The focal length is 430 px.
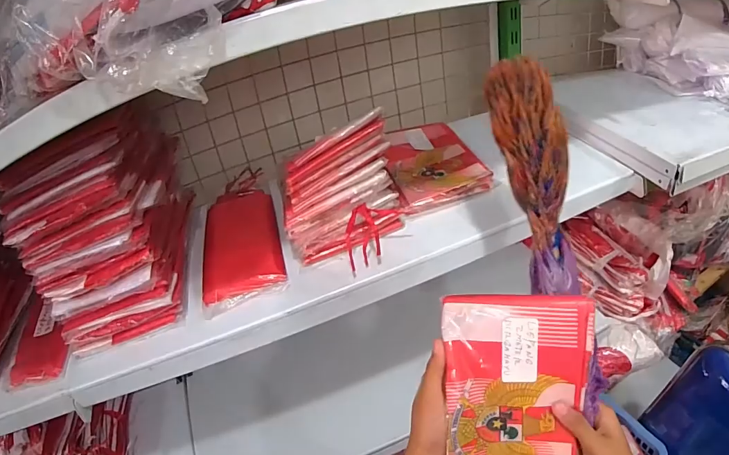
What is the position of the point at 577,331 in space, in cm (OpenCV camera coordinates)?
(17.9, 9.3, 32.8)

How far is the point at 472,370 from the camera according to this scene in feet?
1.208

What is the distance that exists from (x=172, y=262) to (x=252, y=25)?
328 millimetres

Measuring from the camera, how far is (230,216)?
636 millimetres

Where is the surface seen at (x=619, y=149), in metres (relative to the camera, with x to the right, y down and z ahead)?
(0.399, -0.124, 0.581)

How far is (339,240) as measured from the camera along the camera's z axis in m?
0.500

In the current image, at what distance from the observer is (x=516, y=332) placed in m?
0.350

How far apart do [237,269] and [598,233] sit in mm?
819

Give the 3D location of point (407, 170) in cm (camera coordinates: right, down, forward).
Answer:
(6.3, -8.5, 63.1)

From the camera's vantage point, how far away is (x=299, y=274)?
1.709ft

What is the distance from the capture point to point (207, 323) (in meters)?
0.480

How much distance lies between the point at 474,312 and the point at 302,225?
0.791 feet

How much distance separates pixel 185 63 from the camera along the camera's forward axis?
0.287m

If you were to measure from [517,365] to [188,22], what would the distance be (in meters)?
0.387

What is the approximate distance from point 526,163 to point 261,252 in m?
0.360

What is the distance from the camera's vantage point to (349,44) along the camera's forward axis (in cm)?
69.3

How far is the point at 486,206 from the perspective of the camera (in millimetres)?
548

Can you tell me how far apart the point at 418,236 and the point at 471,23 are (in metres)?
0.523
